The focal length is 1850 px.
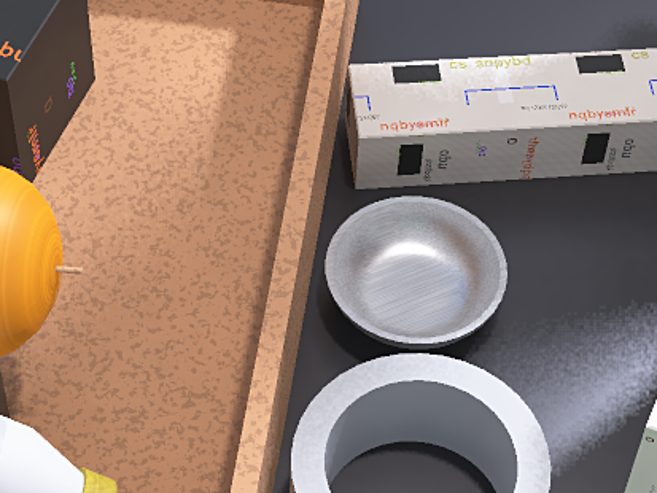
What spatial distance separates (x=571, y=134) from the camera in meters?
0.85

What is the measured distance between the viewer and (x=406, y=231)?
839 mm

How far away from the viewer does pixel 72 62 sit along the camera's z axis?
857 millimetres

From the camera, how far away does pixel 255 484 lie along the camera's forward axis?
68.4 centimetres

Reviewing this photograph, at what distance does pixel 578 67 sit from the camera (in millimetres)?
862

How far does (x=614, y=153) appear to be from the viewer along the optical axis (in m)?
0.86

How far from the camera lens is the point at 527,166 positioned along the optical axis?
862 mm

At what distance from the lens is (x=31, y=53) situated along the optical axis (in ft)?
2.64
